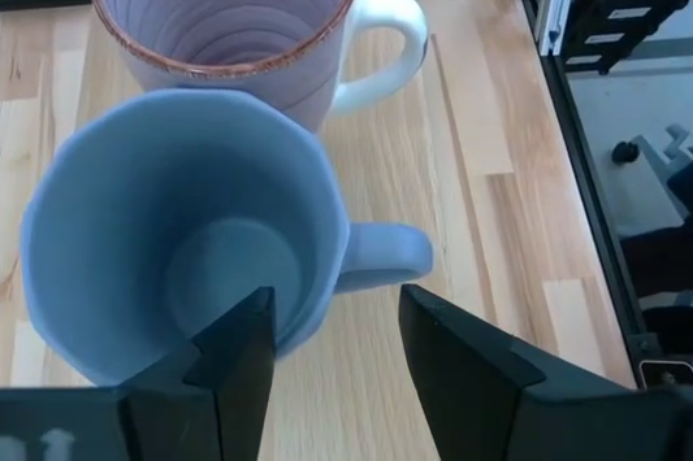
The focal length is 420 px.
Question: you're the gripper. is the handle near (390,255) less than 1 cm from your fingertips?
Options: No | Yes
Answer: No

